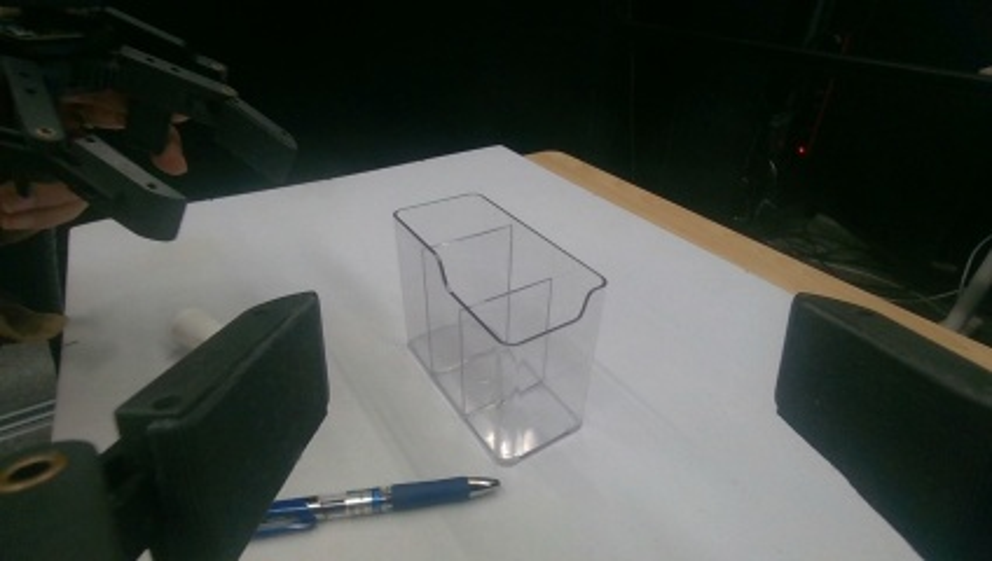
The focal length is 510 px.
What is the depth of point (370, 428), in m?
0.296
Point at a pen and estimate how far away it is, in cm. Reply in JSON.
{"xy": [293, 515], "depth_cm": 24.0}
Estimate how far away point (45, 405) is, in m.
1.209
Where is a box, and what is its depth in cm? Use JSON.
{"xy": [483, 358], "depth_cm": 24.9}
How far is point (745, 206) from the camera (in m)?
1.921
